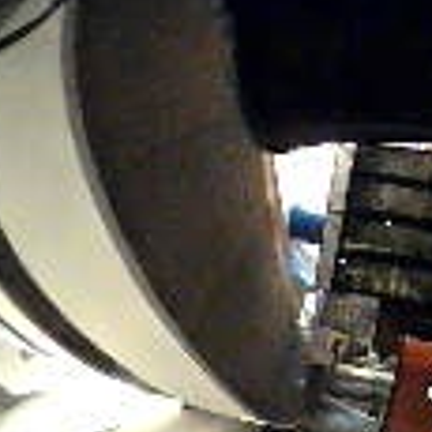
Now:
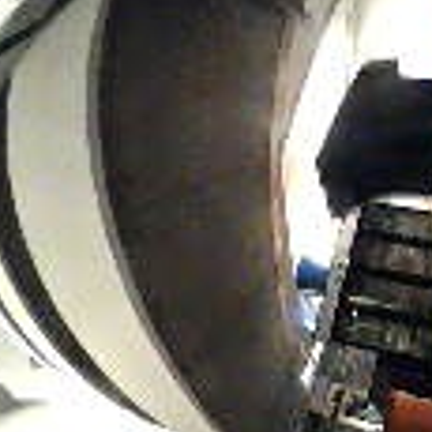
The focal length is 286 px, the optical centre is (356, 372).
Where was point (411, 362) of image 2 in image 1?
[415, 306]
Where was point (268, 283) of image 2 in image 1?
[263, 235]
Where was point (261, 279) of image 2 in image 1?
[255, 232]
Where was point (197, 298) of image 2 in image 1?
[193, 257]
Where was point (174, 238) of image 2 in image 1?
[165, 194]
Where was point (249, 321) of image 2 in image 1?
[247, 275]
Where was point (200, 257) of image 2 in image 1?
[193, 212]
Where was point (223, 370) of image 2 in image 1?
[226, 329]
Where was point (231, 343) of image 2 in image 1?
[231, 301]
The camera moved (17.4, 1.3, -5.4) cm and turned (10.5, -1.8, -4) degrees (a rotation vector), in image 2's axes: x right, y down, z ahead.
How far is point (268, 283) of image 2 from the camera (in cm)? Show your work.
Same point in image 1: (263, 235)
Lens distortion: too large to triangulate
Depth by eye ≈ 289.4 cm
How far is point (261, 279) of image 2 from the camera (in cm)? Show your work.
Same point in image 1: (255, 232)
Lens distortion: too large to triangulate
Depth by eye ≈ 274.0 cm
